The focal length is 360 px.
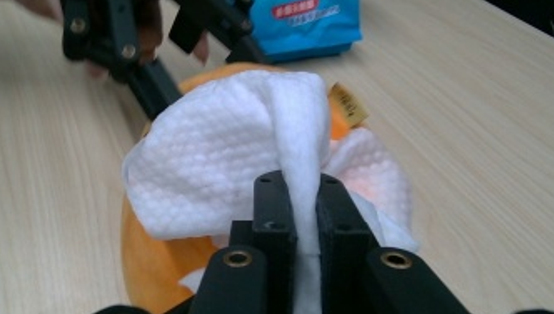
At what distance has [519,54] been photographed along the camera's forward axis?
425 millimetres

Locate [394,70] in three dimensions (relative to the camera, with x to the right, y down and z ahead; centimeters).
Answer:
(11.5, -8.4, 36.7)

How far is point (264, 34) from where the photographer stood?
319 millimetres

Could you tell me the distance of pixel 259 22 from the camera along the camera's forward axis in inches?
12.34

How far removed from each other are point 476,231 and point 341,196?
0.197m

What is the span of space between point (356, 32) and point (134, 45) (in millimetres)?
243

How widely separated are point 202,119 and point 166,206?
0.027 meters

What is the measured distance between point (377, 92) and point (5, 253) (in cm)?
30.4

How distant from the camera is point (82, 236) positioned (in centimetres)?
20.2

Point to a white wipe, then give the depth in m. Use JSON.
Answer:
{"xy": [239, 152], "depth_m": 0.096}

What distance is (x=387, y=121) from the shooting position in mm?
312

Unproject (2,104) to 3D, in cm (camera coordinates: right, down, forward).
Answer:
(-20.9, -4.0, 26.6)

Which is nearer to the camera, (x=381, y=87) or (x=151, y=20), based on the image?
(x=151, y=20)

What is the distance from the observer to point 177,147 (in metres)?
0.093

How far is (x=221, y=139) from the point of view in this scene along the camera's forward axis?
0.307ft

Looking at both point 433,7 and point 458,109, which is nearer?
point 458,109

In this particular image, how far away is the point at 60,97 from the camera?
11.00 inches
